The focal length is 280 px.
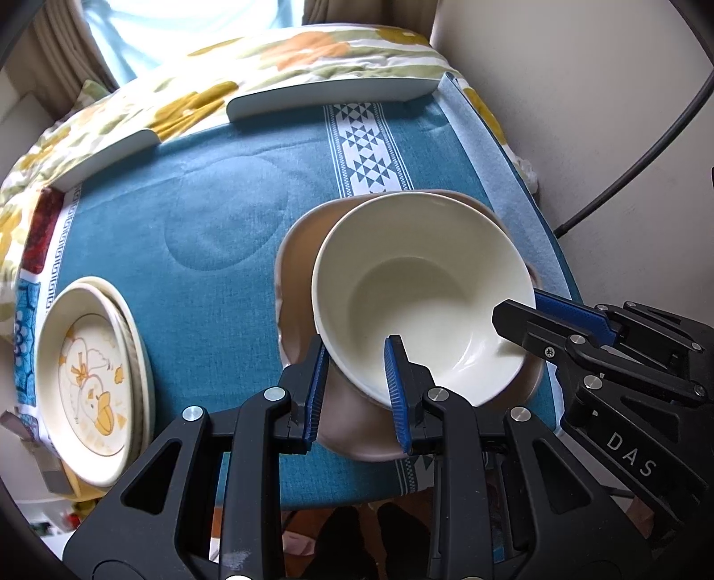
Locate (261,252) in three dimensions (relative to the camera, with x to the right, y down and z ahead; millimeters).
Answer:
(-75, -18, 207)

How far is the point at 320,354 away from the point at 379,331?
0.05m

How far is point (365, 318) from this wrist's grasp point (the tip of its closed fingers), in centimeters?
1.8

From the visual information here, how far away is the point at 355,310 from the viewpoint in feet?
0.47

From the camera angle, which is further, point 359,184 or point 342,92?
point 342,92

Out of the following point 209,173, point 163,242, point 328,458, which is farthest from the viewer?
point 209,173

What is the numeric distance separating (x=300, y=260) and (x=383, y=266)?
0.147 feet

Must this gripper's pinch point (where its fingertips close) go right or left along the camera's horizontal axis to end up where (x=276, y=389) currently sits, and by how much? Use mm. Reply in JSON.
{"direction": "left", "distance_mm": 24}

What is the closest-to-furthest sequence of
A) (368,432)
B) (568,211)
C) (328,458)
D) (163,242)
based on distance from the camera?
(368,432), (328,458), (163,242), (568,211)

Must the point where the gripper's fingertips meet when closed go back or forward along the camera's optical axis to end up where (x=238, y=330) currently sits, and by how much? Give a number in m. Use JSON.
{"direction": "forward", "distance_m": 0.053}

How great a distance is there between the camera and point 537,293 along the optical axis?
11.7 cm

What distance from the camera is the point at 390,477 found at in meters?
0.15

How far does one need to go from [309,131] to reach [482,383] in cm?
27.0

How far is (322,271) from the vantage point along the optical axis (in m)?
0.12

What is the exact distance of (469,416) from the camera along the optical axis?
64 millimetres

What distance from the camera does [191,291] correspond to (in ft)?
0.63

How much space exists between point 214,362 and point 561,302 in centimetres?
22.0

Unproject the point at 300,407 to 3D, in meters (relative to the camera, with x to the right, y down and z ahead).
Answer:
(-0.016, 0.038, 0.072)

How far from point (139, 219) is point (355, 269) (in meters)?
0.24

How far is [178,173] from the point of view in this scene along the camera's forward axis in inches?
9.25

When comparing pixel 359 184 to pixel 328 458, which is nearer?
pixel 328 458

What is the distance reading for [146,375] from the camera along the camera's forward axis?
13.7 centimetres

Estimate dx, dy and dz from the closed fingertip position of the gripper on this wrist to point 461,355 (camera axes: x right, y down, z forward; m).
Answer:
(0.056, 0.008, 0.005)

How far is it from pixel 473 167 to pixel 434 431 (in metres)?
0.24

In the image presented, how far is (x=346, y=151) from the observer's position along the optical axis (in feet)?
0.81

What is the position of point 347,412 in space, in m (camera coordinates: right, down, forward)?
(-0.005, 0.070, 0.128)
